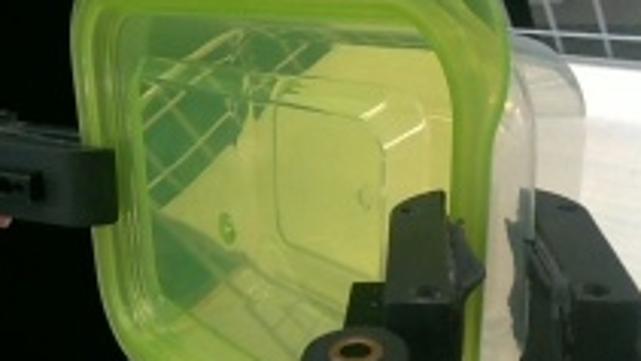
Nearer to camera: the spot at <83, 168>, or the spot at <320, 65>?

the spot at <320, 65>

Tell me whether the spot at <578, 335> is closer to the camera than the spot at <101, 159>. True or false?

true

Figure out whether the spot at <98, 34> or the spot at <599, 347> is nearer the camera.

the spot at <599, 347>

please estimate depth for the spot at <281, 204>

7.8in

